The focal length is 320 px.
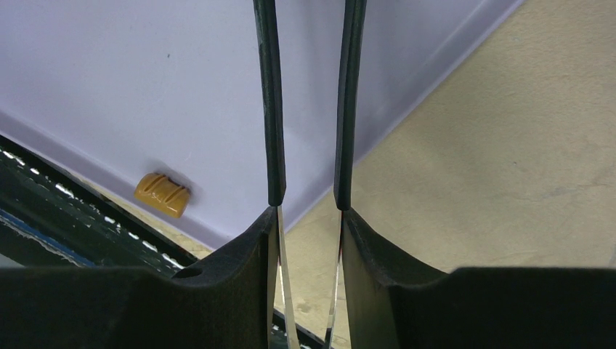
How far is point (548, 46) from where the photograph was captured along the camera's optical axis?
0.15 m

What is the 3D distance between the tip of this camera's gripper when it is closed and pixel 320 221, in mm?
75

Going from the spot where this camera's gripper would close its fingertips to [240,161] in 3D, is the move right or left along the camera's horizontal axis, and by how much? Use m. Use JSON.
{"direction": "left", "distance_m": 0.044}

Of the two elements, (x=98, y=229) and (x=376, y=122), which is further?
(x=98, y=229)

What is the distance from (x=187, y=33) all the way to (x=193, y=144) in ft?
0.21

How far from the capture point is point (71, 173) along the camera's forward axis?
22.0cm

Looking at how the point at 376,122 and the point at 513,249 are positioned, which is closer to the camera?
the point at 376,122

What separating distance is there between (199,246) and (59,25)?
0.539 ft

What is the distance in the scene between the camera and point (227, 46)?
15.9 centimetres

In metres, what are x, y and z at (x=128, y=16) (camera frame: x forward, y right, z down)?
(0.155, -0.092, -0.081)

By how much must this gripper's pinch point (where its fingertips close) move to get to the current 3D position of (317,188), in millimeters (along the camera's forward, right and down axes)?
(48, 4, -10)

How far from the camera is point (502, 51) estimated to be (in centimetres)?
15.1

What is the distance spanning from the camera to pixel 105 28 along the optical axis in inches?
6.27

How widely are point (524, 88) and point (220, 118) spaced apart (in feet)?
0.54

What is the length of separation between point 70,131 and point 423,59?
213 mm

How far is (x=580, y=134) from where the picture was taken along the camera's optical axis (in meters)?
0.17

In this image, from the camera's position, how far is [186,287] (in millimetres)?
43

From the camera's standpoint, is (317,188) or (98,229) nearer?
(317,188)

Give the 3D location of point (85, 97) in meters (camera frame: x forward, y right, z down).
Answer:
(0.182, -0.133, -0.048)

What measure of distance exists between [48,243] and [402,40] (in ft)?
0.99

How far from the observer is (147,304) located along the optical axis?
0.04 m

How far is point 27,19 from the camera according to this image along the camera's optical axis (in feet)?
0.53

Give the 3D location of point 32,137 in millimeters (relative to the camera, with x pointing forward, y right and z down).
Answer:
(196, -177, -26)

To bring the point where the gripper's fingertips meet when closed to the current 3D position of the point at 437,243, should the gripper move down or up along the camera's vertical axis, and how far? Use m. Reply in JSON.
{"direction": "down", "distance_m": 0.030}

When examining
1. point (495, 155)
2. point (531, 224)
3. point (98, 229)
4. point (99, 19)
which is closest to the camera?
point (99, 19)

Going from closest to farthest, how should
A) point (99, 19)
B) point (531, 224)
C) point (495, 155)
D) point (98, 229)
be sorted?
point (99, 19), point (495, 155), point (531, 224), point (98, 229)

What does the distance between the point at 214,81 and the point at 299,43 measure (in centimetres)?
5.1
